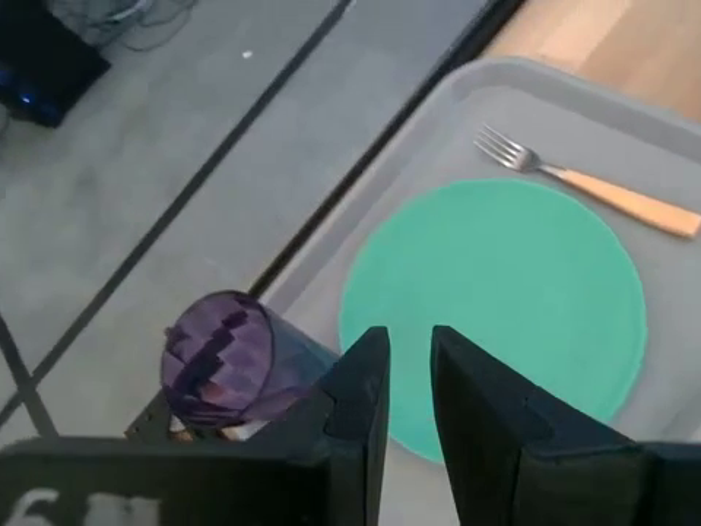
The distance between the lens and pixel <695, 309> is thirty-five centimetres.
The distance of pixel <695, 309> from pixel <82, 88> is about two hundred eighty-one centimetres.
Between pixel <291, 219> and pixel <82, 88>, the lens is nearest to pixel <291, 219>.
